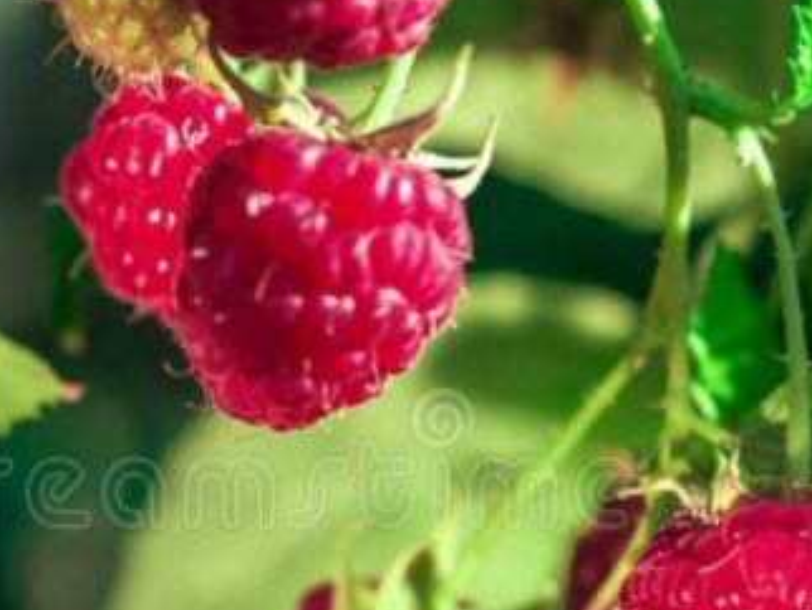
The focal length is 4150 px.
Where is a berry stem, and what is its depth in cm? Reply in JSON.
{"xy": [788, 298], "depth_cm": 23.6}
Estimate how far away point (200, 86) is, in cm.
24.5
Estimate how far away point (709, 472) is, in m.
0.25
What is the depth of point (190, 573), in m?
0.35
